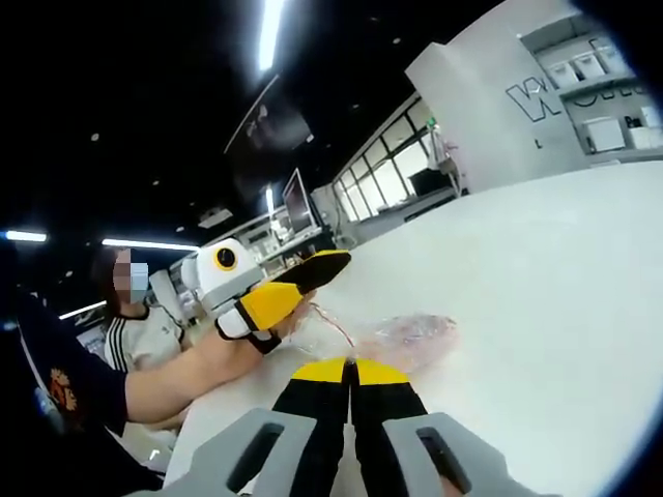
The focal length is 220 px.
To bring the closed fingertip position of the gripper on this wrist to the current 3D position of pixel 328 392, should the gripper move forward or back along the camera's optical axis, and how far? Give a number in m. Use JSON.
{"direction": "back", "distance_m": 0.052}

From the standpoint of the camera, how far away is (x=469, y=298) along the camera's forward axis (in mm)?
185

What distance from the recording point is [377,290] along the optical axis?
326mm

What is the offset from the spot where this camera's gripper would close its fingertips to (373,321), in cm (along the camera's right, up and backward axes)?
(2.2, -1.4, -11.0)

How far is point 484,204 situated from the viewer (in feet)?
1.928

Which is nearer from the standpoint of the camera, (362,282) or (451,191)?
(362,282)

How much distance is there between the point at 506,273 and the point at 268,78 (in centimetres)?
224.3

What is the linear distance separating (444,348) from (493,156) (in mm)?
2552

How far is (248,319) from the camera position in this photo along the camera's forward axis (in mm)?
163

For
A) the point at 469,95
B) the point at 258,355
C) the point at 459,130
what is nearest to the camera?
the point at 258,355

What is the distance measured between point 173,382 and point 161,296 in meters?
6.258

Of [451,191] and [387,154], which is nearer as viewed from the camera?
[451,191]

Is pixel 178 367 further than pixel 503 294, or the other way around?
pixel 178 367

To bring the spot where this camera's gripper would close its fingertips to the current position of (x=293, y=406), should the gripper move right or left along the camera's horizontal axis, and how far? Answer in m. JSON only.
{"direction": "left", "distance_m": 0.029}

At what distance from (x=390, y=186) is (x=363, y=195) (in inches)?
28.33

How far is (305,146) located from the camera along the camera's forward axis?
661 millimetres

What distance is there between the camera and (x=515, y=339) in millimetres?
107

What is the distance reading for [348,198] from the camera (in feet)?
16.105

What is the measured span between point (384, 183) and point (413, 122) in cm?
153.3

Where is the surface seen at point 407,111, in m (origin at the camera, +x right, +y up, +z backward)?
(1.049, 2.431, -2.880)

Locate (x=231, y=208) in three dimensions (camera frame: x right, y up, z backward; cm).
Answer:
(-254.3, 115.7, -442.0)

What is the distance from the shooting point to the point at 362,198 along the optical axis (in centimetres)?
472.0

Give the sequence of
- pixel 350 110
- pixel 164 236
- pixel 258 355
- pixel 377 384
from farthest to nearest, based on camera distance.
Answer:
pixel 164 236
pixel 350 110
pixel 258 355
pixel 377 384

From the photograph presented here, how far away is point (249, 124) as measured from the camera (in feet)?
2.471

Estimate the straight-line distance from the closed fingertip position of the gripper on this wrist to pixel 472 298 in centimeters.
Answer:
12.6

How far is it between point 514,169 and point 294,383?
8.599 feet

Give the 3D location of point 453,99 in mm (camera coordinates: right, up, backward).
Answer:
(1236, 1803, -1750)
